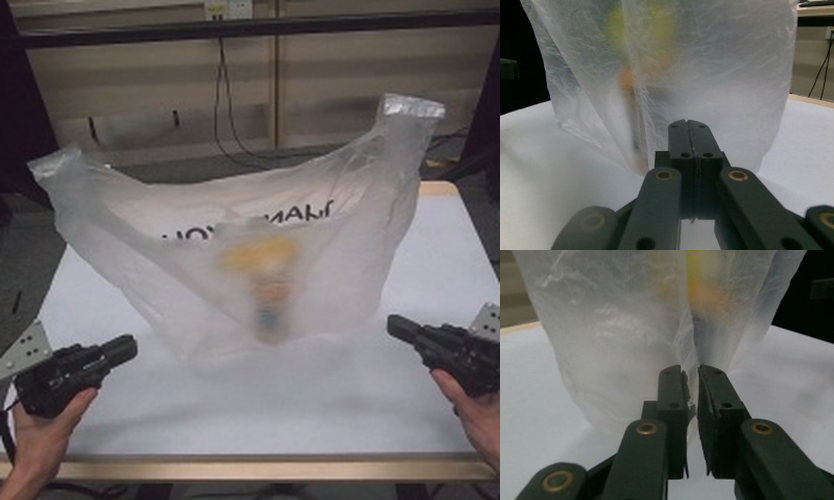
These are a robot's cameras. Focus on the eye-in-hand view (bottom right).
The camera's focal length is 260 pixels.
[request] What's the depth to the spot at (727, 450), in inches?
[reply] 3 inches
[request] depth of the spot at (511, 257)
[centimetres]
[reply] 135 centimetres
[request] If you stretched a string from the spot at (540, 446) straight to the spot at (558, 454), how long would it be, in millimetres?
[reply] 20 millimetres
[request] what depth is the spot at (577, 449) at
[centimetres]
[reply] 25 centimetres
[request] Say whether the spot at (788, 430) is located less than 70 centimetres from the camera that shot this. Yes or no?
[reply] Yes
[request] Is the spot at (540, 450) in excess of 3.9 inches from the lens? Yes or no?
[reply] Yes
